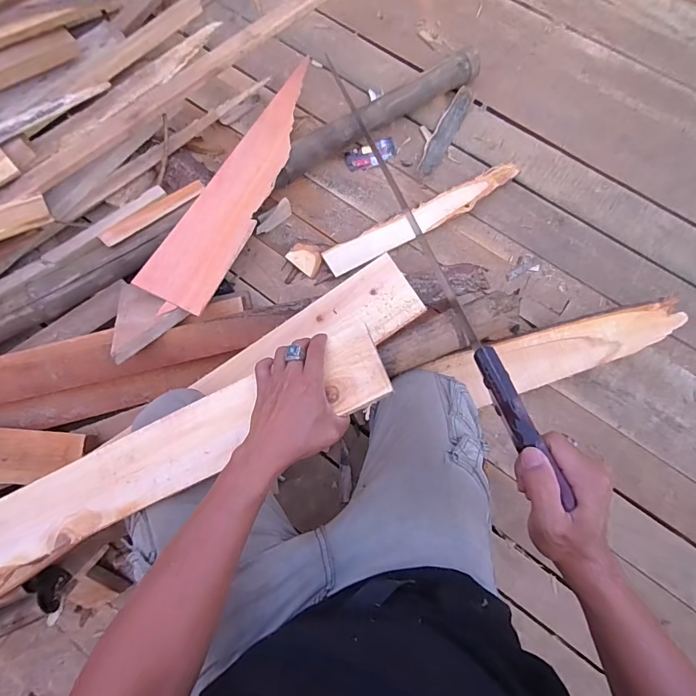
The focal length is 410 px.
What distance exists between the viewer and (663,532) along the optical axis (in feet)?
2.341

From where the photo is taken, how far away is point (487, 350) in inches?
13.97

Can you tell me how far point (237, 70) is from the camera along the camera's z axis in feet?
3.020

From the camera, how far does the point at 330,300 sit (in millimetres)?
661

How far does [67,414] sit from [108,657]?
21.78 inches

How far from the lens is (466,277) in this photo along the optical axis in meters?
0.736

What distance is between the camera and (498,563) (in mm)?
734

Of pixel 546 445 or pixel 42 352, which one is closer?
pixel 546 445

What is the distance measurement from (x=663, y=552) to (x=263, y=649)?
0.737 meters

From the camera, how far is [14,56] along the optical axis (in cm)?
74.2

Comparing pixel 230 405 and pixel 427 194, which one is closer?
pixel 230 405

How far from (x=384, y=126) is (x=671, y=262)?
67.8 centimetres

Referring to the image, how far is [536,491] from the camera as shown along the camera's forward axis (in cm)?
31.1

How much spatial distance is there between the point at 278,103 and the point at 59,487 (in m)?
0.818

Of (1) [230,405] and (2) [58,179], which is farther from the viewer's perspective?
(2) [58,179]

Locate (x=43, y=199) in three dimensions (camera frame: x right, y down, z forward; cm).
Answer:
(-55.2, -26.9, 72.8)

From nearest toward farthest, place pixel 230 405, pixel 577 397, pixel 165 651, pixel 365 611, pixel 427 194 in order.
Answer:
pixel 165 651
pixel 365 611
pixel 230 405
pixel 577 397
pixel 427 194

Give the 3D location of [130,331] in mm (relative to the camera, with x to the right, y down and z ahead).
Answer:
(-350, -27, 649)

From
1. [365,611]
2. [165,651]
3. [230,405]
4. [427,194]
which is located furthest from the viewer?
[427,194]

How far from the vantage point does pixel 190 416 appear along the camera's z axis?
478 millimetres

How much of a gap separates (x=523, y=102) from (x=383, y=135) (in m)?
0.339

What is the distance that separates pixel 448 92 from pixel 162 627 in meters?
1.071

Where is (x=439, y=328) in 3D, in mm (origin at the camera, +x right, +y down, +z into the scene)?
(151, -32, 674)
